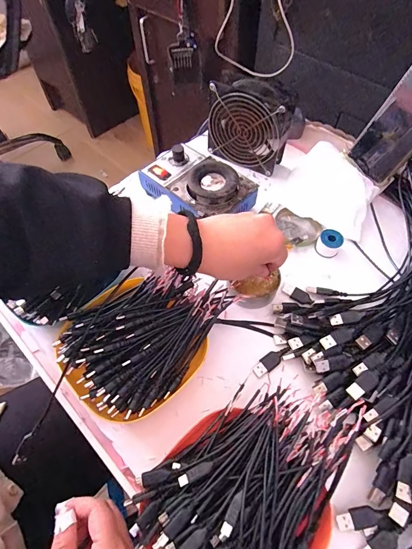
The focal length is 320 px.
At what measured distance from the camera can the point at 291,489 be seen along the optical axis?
0.256m

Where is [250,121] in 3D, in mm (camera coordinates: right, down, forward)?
(64, -219, 459)

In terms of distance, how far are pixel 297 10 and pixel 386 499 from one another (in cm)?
64.8

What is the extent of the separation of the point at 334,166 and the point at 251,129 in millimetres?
137

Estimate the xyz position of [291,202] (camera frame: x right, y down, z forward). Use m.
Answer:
(0.127, -0.107, 0.476)

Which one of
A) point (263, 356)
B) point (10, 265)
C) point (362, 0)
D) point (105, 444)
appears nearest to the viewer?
point (10, 265)

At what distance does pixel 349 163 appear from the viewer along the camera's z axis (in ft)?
1.564

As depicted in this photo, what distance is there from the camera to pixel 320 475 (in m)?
0.262

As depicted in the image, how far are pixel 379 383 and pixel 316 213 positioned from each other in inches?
9.51

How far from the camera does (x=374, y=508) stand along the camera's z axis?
0.277 m

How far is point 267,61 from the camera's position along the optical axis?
1.907 ft

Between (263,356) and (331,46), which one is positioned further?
(331,46)

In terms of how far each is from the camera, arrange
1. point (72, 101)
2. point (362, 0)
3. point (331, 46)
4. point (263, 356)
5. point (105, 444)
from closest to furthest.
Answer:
1. point (105, 444)
2. point (263, 356)
3. point (362, 0)
4. point (331, 46)
5. point (72, 101)

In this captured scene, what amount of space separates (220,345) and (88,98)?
134.6cm

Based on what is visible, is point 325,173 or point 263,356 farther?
point 325,173

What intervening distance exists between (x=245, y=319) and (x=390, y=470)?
193 millimetres

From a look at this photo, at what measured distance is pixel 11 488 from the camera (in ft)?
1.107

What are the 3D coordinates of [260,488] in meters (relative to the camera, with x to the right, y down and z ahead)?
(0.043, 0.170, 0.254)

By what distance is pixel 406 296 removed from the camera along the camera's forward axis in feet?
1.187

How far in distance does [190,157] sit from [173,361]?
0.998 ft

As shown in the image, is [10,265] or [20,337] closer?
[10,265]

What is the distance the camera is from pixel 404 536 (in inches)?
10.50

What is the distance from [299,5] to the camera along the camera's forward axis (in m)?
0.495
